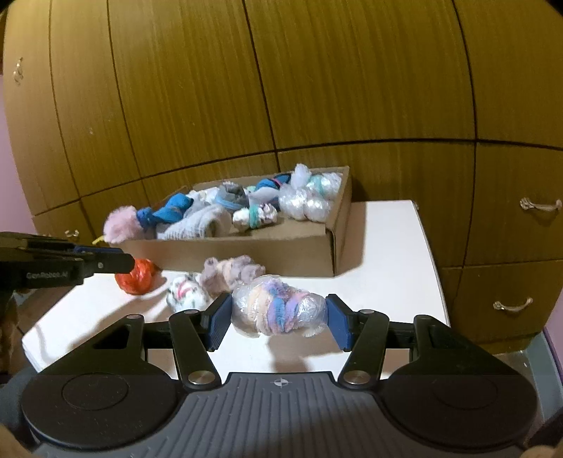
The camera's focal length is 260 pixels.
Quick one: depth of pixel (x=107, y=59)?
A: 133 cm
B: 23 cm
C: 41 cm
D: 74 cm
C
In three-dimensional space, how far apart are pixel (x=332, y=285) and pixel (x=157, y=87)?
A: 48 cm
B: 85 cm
A
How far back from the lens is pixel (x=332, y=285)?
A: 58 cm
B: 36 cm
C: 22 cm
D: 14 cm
C
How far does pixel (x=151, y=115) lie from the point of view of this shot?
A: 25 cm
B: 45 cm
B
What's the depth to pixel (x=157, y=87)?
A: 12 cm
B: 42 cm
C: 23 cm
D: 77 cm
B
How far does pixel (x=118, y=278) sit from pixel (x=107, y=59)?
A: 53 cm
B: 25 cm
A
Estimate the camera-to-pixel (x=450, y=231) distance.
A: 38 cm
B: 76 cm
A
